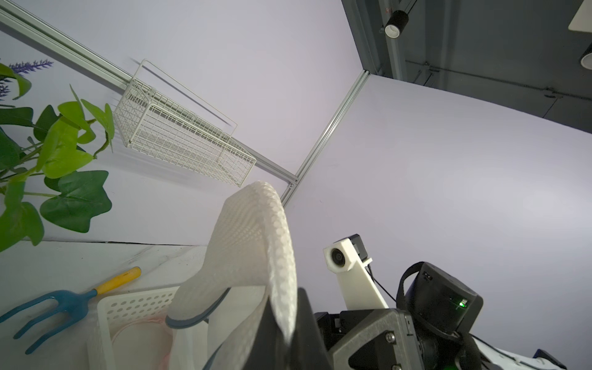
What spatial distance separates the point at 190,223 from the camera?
704mm

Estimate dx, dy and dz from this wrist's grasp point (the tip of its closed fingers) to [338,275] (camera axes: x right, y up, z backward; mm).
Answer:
(58, -58, -161)

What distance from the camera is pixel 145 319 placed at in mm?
434

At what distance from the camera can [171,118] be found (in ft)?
1.67

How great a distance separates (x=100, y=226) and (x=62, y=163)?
1.414ft

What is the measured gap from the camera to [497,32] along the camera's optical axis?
213.4cm

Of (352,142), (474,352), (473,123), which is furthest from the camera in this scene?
(352,142)

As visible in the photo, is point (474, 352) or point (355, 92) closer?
point (474, 352)

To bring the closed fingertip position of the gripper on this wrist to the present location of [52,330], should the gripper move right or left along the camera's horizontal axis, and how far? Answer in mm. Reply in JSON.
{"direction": "left", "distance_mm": 387}

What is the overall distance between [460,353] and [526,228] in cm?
54.8

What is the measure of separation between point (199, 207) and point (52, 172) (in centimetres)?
51.9

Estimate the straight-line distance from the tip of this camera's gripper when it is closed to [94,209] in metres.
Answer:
0.26

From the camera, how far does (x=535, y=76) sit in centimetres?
225.8

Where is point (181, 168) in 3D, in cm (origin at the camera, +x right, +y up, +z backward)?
(-31.2, 3.7, -59.0)

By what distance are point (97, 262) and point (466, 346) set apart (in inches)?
27.69

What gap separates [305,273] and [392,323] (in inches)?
28.91

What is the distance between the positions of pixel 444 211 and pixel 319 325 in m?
0.63

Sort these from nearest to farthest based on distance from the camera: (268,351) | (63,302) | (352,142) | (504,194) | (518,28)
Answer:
1. (268,351)
2. (63,302)
3. (504,194)
4. (352,142)
5. (518,28)

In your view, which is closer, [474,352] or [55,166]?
[55,166]

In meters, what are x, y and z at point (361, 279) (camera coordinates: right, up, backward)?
(0.082, -0.105, -0.240)

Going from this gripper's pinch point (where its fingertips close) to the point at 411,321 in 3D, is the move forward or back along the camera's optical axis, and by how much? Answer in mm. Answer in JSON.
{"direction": "forward", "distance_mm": 105}

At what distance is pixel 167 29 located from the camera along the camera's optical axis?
42.6 centimetres

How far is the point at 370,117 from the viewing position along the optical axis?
859 mm

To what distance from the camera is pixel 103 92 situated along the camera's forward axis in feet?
1.34

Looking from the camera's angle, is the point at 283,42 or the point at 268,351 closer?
the point at 268,351

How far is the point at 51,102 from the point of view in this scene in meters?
0.37

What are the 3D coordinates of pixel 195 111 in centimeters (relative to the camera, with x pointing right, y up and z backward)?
(-24.7, 17.1, -53.7)
